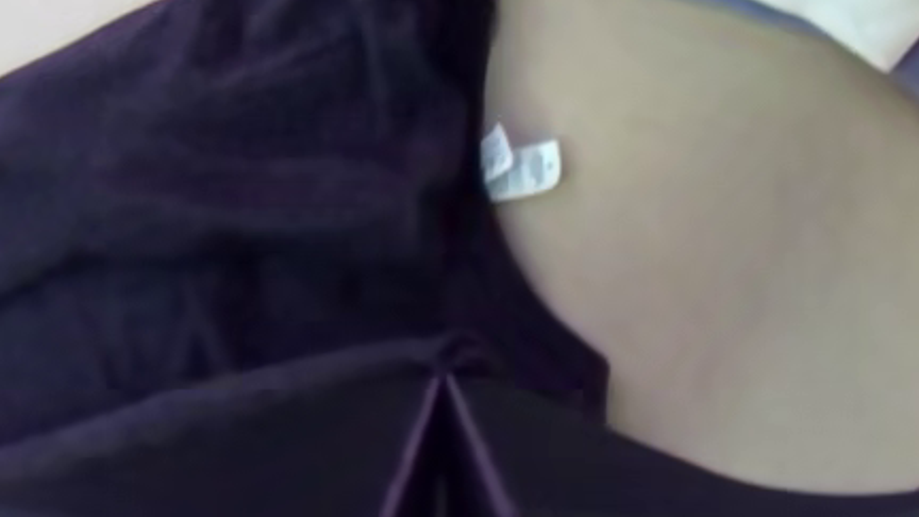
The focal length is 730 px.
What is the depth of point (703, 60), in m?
0.243
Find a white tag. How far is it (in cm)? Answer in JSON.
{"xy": [524, 169], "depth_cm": 25.1}
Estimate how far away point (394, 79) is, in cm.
24.7
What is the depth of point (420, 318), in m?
0.247
